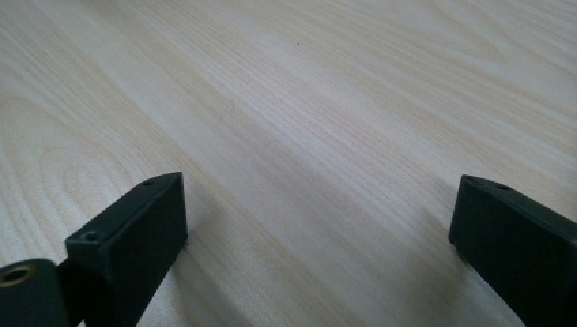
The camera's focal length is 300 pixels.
sensor-to-surface at (359, 241) distance	0.098 m
distance camera to the surface at (34, 195)	0.106 m
the surface at (335, 51) distance from lens	0.139 m
